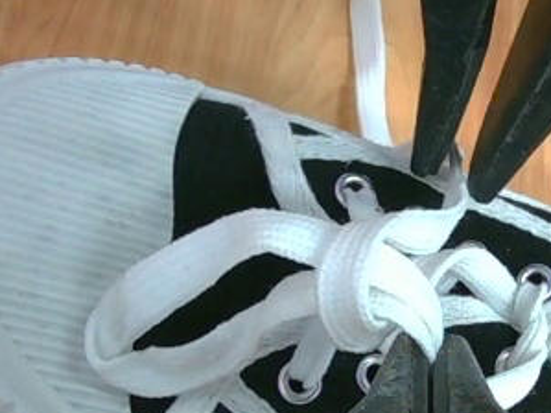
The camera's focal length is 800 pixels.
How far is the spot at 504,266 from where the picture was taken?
16.7 centimetres
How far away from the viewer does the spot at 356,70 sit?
24.0 centimetres
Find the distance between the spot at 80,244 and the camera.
15.6 centimetres
